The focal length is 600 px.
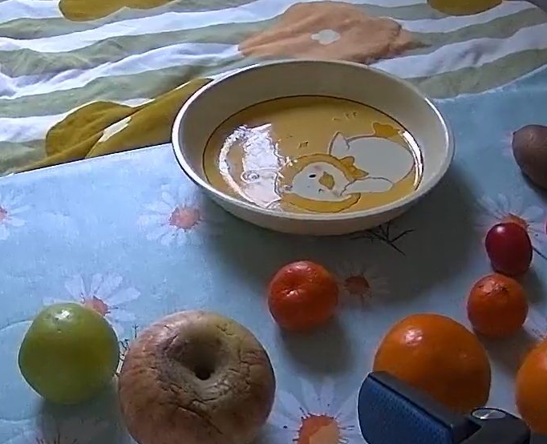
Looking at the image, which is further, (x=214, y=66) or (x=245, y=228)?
(x=214, y=66)

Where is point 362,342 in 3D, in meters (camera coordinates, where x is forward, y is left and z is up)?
(0.325, -0.050, -0.066)

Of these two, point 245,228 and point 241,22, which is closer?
point 245,228

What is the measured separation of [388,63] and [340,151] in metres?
0.519

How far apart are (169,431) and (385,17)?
3.049 ft

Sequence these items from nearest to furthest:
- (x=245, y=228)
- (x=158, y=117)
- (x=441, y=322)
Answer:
(x=441, y=322) < (x=245, y=228) < (x=158, y=117)

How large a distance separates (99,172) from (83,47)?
2.095ft

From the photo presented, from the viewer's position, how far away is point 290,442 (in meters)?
0.281

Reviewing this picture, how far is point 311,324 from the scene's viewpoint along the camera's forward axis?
321 millimetres

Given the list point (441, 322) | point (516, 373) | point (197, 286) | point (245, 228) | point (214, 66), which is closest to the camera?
point (441, 322)

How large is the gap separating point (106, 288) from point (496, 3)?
97.9cm

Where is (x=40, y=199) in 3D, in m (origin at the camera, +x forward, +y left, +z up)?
(0.418, 0.171, 0.017)

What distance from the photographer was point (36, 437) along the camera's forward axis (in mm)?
279

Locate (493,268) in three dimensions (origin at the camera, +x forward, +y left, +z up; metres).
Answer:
(0.362, -0.141, -0.028)

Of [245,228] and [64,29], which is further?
[64,29]

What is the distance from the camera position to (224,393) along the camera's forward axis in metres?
0.242

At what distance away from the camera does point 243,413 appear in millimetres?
242

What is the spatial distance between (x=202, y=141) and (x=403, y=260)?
0.172 metres

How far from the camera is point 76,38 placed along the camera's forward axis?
1016 millimetres

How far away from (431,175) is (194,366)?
202 mm

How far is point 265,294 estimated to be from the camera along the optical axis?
35.2cm

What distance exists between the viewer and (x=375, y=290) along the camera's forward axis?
352mm

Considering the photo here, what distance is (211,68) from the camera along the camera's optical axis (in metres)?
0.913
